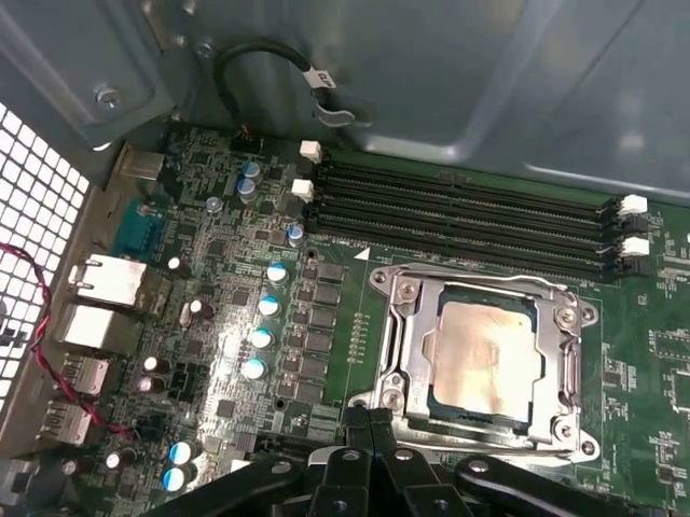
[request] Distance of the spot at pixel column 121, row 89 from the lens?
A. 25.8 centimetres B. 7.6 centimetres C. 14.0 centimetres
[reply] C.
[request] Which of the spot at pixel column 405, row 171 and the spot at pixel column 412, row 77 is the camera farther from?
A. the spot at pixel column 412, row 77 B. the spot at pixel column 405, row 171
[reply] B.
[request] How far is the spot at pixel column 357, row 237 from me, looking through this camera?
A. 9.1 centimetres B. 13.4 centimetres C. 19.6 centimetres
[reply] C.
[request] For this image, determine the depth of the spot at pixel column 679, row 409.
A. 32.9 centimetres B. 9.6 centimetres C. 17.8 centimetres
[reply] C.
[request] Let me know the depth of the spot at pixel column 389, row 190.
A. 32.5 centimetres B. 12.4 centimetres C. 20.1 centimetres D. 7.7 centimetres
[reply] C.
